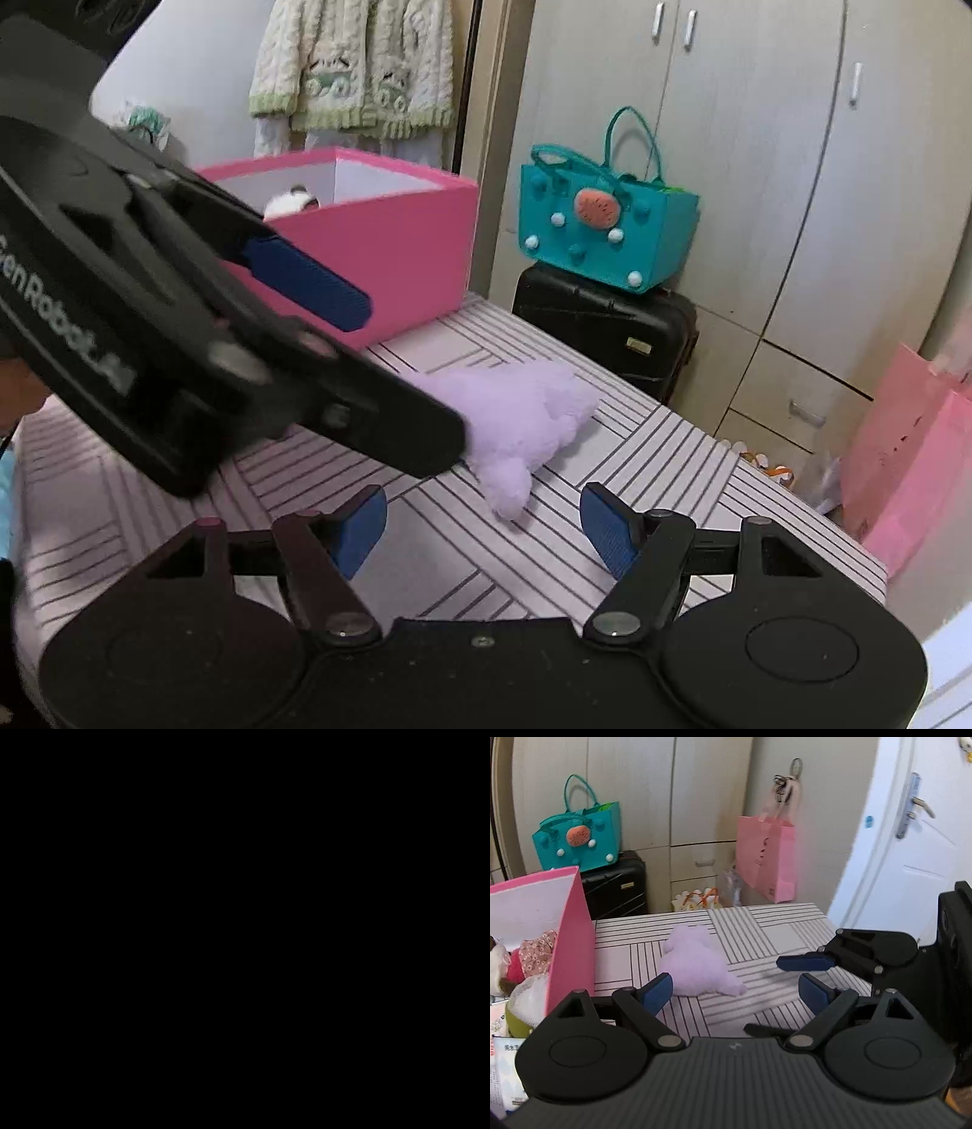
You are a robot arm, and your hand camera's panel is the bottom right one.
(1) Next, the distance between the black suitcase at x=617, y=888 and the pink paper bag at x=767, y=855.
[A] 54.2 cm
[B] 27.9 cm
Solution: A
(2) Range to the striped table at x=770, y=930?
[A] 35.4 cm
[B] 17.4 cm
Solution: A
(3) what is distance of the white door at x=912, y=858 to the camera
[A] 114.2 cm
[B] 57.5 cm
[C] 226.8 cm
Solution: B
